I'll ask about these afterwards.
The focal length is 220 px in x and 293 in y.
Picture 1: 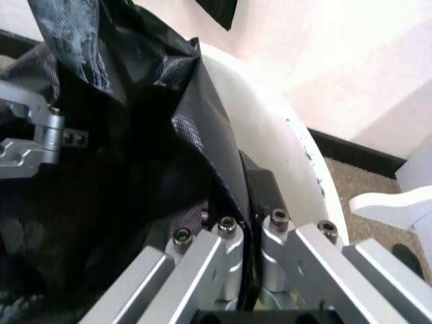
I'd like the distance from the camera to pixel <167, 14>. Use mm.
It's 422 millimetres away.

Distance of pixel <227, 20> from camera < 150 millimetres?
No.

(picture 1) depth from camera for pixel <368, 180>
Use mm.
567 millimetres or so.

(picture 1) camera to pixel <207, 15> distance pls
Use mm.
It's about 409 millimetres away.

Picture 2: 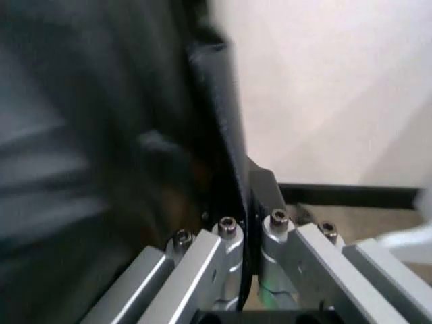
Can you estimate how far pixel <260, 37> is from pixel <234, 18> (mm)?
They're about 51 millimetres apart.

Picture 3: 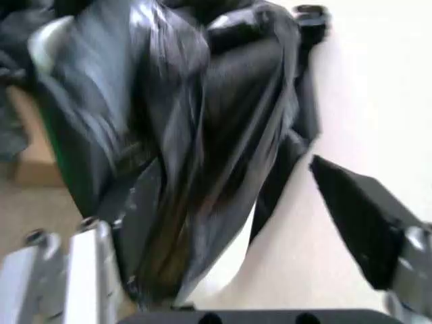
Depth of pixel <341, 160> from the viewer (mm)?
430 millimetres or so.

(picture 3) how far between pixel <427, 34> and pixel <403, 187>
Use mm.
Somewhere around 209 millimetres.

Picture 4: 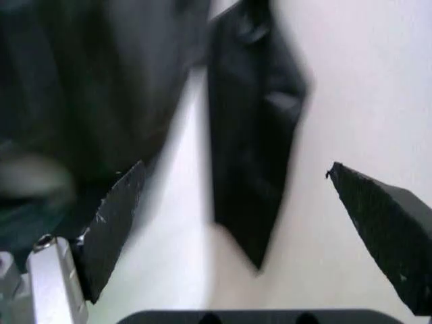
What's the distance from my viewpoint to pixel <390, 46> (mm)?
That's 355 millimetres.

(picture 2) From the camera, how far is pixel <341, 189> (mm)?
Its depth is about 547 millimetres.

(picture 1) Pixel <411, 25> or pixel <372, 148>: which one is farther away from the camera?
Pixel <372, 148>, by depth.

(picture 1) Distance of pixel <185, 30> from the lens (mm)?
Somewhere near 435 millimetres.

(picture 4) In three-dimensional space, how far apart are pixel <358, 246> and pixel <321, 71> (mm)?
I get 244 millimetres.

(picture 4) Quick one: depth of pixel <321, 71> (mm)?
Close to 394 millimetres.

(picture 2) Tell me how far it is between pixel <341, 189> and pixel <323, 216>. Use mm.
The distance is about 66 millimetres.

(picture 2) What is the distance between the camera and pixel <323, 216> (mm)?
Around 553 millimetres.

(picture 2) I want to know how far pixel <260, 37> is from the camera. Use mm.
About 384 millimetres.

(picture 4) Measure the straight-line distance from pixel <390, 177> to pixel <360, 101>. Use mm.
It comes to 109 millimetres.

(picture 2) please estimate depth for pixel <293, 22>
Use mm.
Estimated at 368 millimetres.

